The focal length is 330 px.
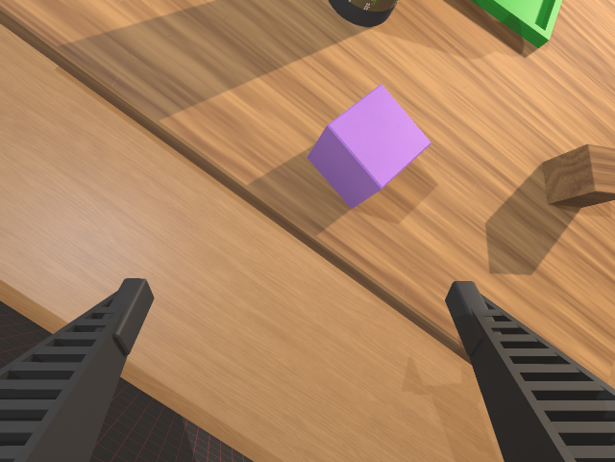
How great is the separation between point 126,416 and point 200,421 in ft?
0.639

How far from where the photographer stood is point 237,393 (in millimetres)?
744

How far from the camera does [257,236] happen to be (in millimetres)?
819

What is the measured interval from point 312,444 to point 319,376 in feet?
0.483

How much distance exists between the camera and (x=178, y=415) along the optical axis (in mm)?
700

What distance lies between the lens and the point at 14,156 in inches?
28.32

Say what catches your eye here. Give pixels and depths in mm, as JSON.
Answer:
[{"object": "cube", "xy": [367, 146], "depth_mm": 188}, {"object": "block", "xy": [580, 176], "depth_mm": 251}]

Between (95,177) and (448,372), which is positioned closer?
(95,177)

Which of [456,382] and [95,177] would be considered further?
[456,382]

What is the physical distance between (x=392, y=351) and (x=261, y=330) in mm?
346

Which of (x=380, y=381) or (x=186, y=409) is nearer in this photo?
(x=186, y=409)

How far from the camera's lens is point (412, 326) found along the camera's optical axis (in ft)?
2.881

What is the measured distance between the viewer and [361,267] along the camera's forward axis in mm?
225

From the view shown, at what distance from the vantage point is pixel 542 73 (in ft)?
0.995

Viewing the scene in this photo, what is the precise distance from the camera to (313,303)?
82.3 centimetres

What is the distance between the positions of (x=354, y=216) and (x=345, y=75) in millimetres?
110

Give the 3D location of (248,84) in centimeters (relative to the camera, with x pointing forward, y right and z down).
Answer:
(22.8, -4.1, -10.2)

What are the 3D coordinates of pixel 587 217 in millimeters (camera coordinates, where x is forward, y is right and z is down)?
(285, 243, -12)
